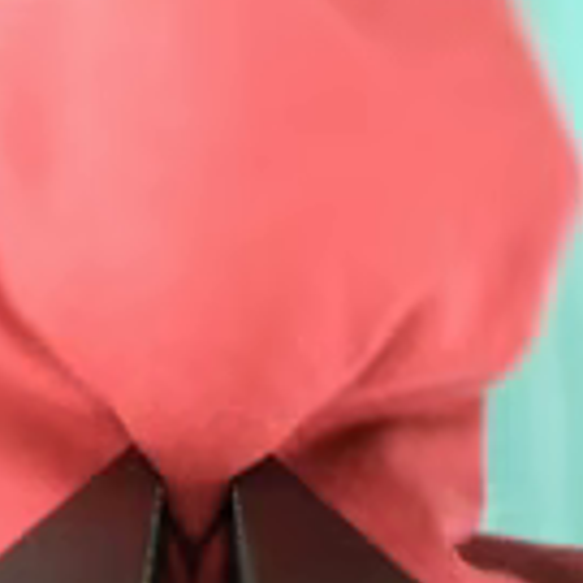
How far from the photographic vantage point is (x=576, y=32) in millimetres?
293

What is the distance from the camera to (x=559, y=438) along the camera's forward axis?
0.994 feet

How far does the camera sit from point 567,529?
30.8 cm

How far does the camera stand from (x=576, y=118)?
294 millimetres

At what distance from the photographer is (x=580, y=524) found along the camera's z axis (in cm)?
30.8

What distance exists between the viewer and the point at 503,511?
0.308 m
